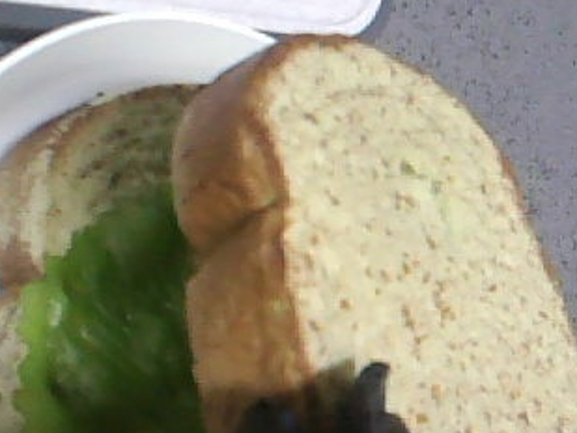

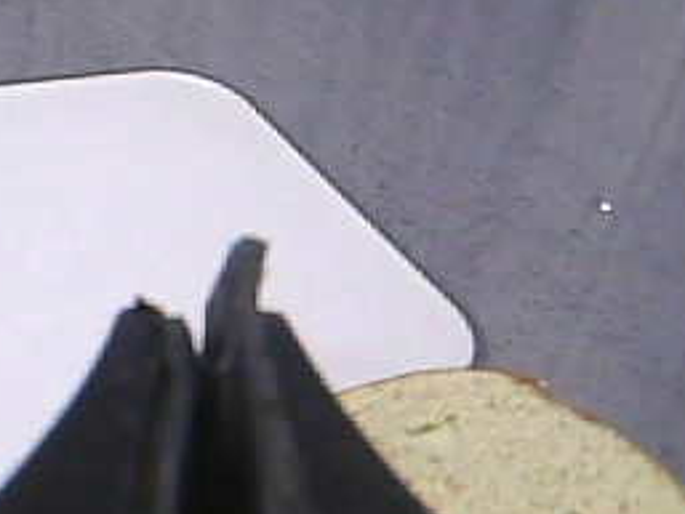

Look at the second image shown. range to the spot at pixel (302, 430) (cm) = 9.8
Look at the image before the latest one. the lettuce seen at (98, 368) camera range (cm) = 16.4
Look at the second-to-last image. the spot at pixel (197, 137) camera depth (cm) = 14.3
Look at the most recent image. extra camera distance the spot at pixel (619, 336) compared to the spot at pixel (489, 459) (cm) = 17.9
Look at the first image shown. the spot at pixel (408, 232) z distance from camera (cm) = 15.7
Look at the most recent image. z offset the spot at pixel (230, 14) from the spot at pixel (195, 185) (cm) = 16.5
